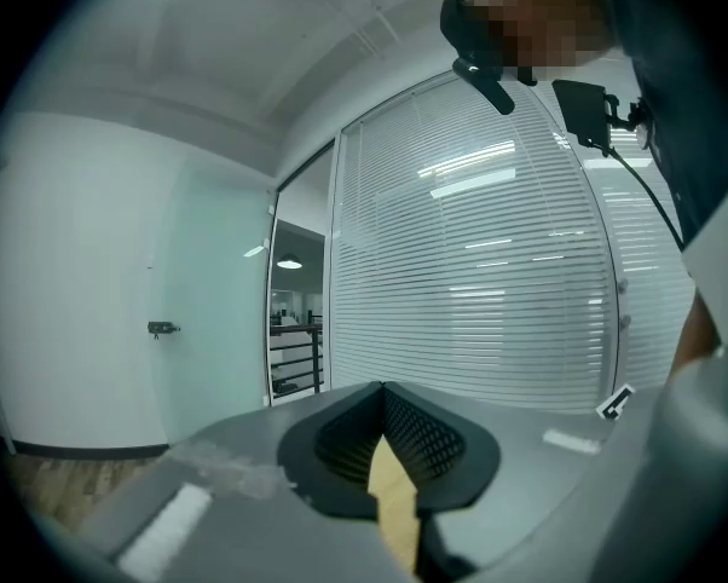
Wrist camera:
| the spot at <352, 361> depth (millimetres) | 804 |
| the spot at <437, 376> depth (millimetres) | 577 |
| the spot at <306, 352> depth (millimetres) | 2183 |
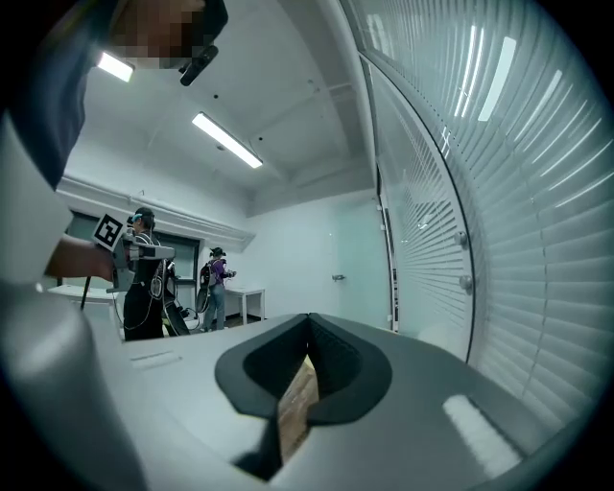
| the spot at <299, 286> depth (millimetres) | 2717 |
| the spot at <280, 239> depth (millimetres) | 3074 |
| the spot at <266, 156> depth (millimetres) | 2736 |
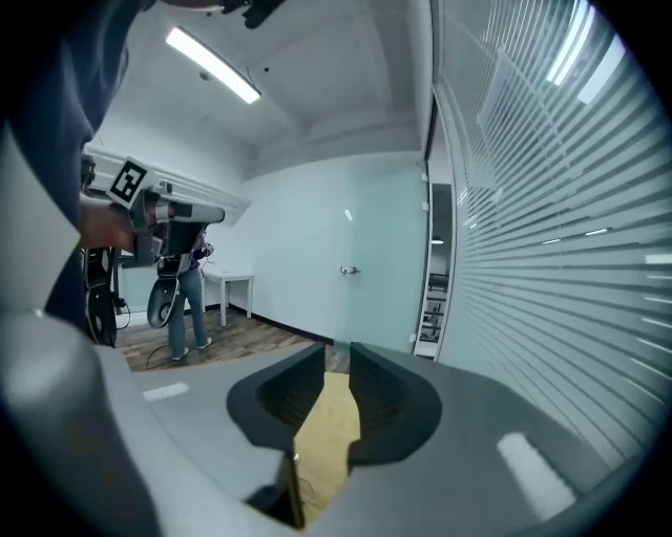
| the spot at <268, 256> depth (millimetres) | 2373 |
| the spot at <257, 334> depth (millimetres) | 2043 |
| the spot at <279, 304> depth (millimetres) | 2294 |
